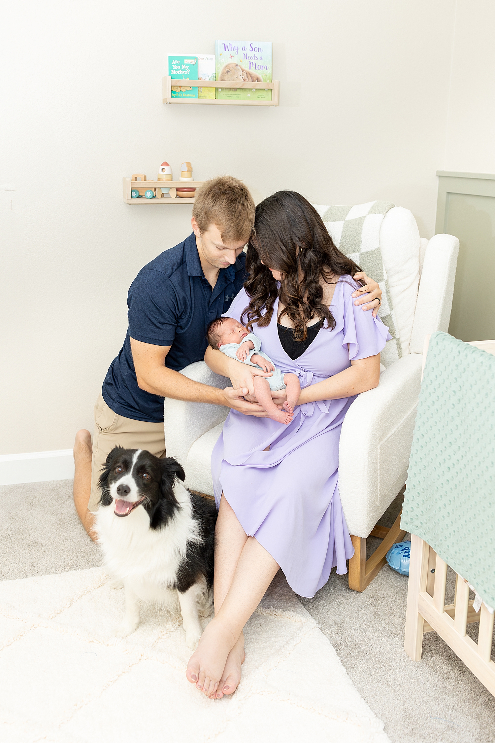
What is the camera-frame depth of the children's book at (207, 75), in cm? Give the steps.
Edge pixels: (206, 54), (206, 98)
Actual size across the line of sight ≈ 16.6 cm
Apparent size = 98 - 54 = 44 px
Focal length ≈ 580 px
Depth = focal length · actual size / apparent size = 580 · 16.6 / 44 = 218.8 cm
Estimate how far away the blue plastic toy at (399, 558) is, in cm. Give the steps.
Edge pixels: (407, 540), (407, 575)
Actual size across the line of sight ≈ 11.1 cm
Apparent size = 575 - 540 = 35 px
Depth = focal length · actual size / apparent size = 580 · 11.1 / 35 = 183.9 cm
